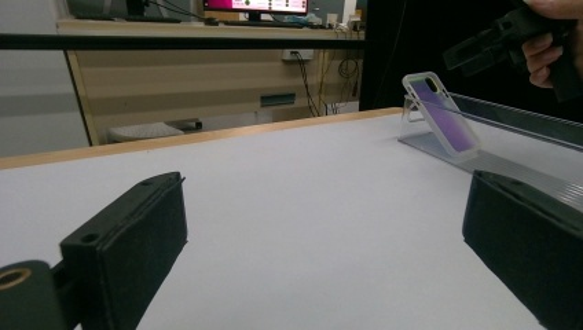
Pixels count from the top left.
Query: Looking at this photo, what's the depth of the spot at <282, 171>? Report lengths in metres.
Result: 0.364
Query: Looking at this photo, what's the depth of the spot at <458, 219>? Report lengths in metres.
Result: 0.289
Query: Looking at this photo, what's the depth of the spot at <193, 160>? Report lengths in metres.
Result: 0.381
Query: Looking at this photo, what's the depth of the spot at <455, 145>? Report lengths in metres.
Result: 0.421
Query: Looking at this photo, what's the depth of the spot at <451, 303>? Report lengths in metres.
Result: 0.200
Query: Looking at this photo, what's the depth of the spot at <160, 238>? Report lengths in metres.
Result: 0.080
